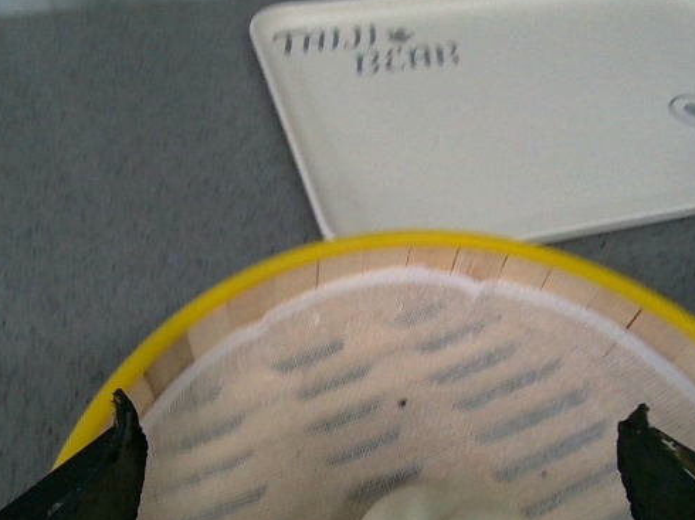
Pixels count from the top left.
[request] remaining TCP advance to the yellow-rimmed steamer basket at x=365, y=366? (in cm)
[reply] 9.4 cm
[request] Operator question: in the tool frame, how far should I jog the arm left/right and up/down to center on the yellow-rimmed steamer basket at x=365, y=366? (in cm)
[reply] Right by 0.6 cm and down by 5.0 cm
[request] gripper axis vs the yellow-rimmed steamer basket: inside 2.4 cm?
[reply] No
